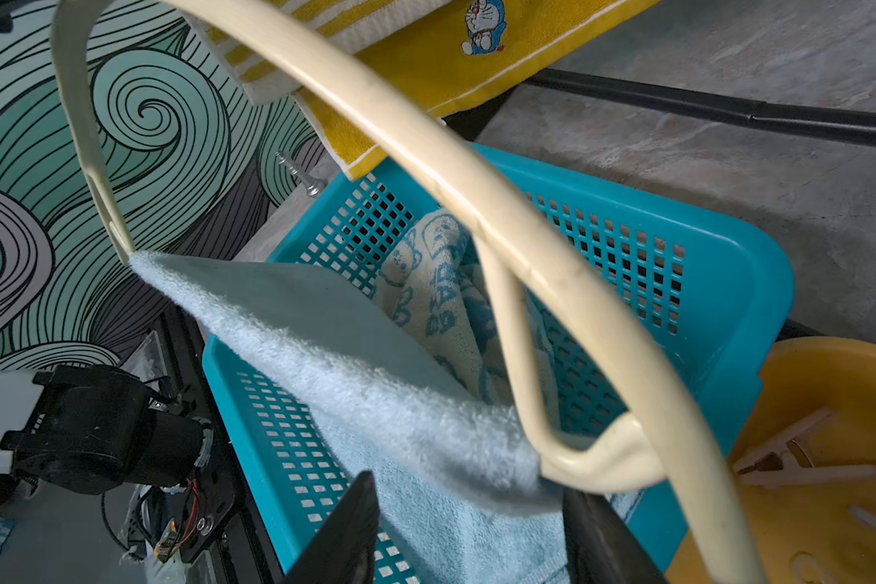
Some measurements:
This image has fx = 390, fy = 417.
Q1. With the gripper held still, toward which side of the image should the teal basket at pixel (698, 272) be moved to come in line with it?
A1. left

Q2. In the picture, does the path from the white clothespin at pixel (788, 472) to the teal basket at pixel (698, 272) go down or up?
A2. up

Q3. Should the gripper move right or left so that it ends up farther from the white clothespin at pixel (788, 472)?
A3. left

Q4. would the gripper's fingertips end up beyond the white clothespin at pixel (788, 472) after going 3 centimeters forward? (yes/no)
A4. No

